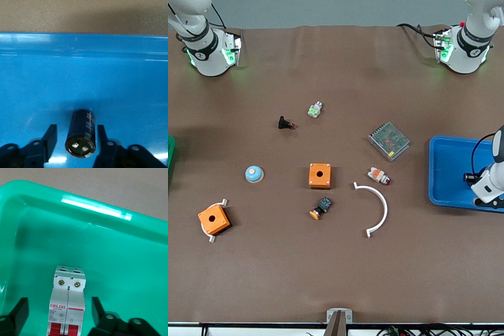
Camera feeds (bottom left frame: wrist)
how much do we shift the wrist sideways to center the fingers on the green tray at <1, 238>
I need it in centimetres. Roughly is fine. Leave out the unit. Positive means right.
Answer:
-7
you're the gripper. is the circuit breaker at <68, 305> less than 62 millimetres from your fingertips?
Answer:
yes
